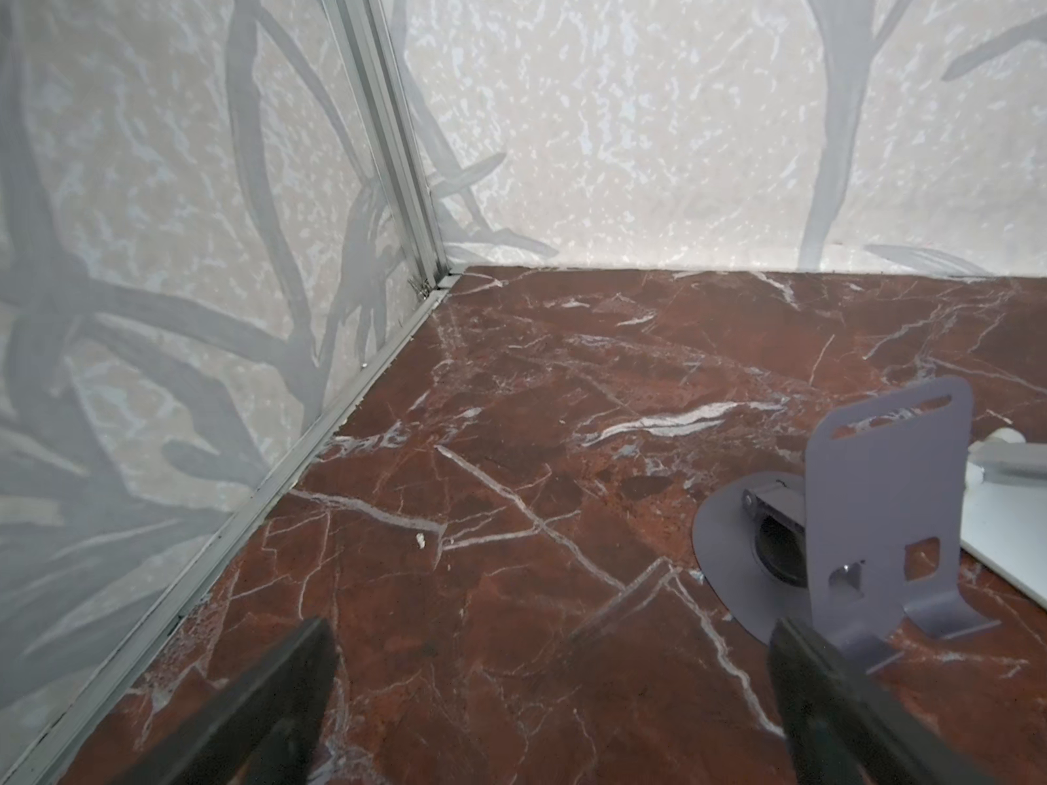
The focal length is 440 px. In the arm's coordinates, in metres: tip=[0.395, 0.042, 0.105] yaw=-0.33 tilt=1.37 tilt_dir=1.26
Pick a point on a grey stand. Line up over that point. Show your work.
Grey stand: at (879, 494)
Spot straight below the gripper: (581, 779)
Gap right in the picture: about 0.102 m
Gap up in the picture: about 0.045 m
Picture right, in the arm's axes = (cos(yaw), sin(yaw)) = (cos(-0.33), sin(-0.33)) = (0.946, -0.324)
Picture up, in the arm's axes = (-sin(yaw), cos(yaw)) = (0.324, 0.946)
Move = gap right * picture right + gap up * picture up = 0.102 * (0.946, -0.324) + 0.045 * (0.324, 0.946) = (0.111, 0.010) m
New position = tip + move = (0.395, 0.042) + (0.111, 0.010) = (0.506, 0.052) m
Length of the move = sqrt(0.111^2 + 0.010^2) = 0.111 m
Lined up already (within 0.02 m)? 0.111 >= 0.02, so no
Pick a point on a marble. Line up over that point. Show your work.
Marble: at (478, 530)
Spot straight below the gripper: (581, 779)
Gap right in the picture: about -0.047 m
Gap up in the picture: about 0.097 m
Picture right, in the arm's axes = (cos(yaw), sin(yaw)) = (cos(-0.33), sin(-0.33)) = (0.946, -0.324)
Picture up, in the arm's axes = (-sin(yaw), cos(yaw)) = (0.324, 0.946)
Move = gap right * picture right + gap up * picture up = -0.047 * (0.946, -0.324) + 0.097 * (0.324, 0.946) = (-0.013, 0.107) m
New position = tip + move = (0.395, 0.042) + (-0.013, 0.107) = (0.382, 0.149) m
Length of the move = sqrt((-0.013)^2 + 0.107^2) = 0.108 m
Lined up already (within 0.02 m)? 0.108 >= 0.02, so no
